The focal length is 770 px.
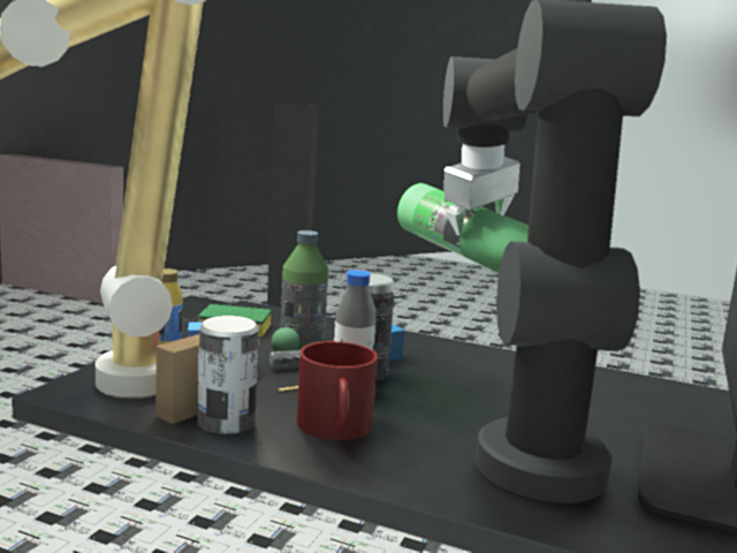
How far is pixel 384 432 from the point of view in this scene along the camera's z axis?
89.7 cm

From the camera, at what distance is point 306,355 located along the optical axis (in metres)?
0.910

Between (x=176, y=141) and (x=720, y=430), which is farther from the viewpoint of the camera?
(x=720, y=430)

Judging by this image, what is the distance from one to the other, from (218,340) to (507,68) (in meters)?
0.455

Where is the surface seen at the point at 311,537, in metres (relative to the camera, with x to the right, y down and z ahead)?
(-0.151, 0.691, 2.034)

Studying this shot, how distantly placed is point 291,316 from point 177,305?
0.545 ft

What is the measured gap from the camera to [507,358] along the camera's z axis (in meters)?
1.184

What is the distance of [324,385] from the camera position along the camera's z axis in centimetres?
85.5

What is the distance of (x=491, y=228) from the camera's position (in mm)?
1214

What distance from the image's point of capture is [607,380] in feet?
3.680

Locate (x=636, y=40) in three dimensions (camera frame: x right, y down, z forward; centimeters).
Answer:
(24.3, -21.4, 71.0)

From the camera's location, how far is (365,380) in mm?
866

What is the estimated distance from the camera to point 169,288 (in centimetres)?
109.2

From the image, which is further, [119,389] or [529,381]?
[119,389]

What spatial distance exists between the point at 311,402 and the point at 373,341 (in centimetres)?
15.3

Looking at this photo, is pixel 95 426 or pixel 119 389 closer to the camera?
pixel 95 426

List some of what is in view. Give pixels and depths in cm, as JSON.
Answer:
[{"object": "ball", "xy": [285, 340], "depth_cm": 110.2}, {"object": "can", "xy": [227, 375], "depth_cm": 83.7}, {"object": "bottle", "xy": [476, 230], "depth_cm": 123.0}]

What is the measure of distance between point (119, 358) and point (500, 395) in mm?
497
